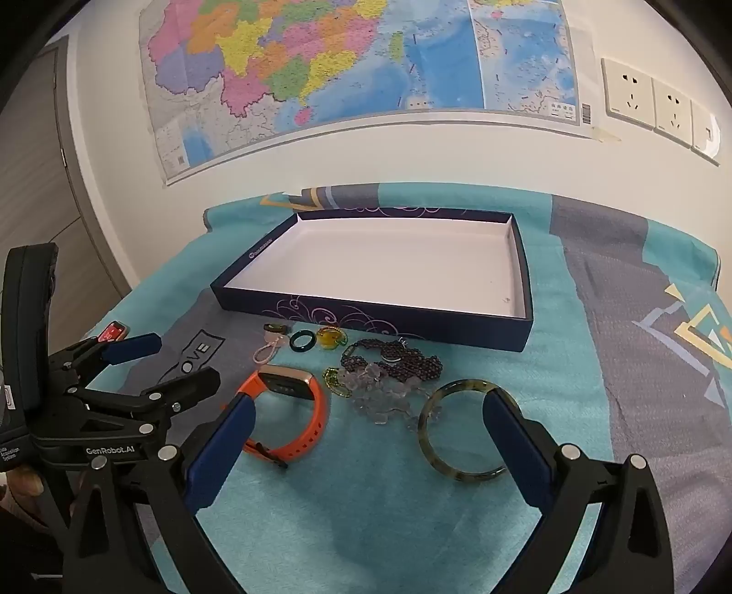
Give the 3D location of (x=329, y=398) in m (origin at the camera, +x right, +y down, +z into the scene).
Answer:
(-0.025, 0.055, 0.179)

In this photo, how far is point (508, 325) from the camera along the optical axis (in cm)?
16.6

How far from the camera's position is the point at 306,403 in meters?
0.178

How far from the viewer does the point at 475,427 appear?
14.5cm

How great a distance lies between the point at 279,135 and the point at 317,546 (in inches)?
21.14

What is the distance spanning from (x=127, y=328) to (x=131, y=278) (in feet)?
3.811

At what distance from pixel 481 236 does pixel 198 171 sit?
24.52 inches

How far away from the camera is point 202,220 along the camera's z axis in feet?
2.001

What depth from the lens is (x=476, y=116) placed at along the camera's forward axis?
0.281 meters

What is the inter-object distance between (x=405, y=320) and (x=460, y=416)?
0.076 meters

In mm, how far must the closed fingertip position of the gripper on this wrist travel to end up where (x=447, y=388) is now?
59

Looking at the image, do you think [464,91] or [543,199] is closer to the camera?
[464,91]

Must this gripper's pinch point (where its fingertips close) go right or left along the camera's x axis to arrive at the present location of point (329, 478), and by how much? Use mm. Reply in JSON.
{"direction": "left", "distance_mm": 22}

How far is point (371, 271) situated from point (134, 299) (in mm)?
408

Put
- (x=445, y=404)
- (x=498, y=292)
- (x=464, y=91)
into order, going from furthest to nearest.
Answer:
(x=464, y=91) > (x=498, y=292) > (x=445, y=404)

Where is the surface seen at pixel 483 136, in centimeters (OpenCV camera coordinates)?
(15.5, -24.1, 29.6)

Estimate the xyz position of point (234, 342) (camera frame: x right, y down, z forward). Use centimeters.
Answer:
(-12.3, 2.5, 23.7)

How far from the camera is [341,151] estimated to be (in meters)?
0.387

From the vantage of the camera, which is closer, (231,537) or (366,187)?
(231,537)

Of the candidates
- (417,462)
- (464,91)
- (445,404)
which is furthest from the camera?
(464,91)

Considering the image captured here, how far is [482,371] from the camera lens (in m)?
0.174

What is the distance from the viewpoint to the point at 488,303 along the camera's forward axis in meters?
0.222

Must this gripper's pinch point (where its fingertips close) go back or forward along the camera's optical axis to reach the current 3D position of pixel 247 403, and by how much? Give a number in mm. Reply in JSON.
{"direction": "back", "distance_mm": 31}

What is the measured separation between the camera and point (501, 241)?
0.295 metres

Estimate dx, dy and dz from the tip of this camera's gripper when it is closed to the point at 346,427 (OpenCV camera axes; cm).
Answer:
(-1.4, 3.1, 3.1)

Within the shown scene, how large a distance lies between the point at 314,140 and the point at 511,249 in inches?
13.57

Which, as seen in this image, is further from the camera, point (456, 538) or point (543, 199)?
point (543, 199)
